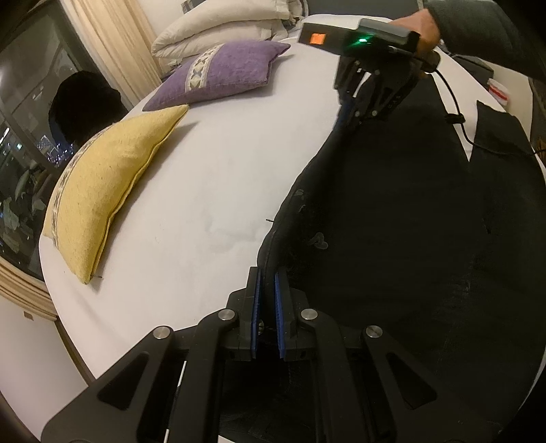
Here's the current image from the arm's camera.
farther target (the point at (109, 100), the point at (312, 327)): point at (109, 100)
the point at (120, 70) depth (from camera) (cm): 136.1
the point at (393, 78) camera depth (cm): 18.7
the point at (286, 225) camera range (cm): 13.5
the point at (337, 359) depth estimate (cm): 5.1
the point at (110, 97) camera range (cm): 127.7
the point at (120, 70) / the point at (337, 359) distance (cm): 264.1
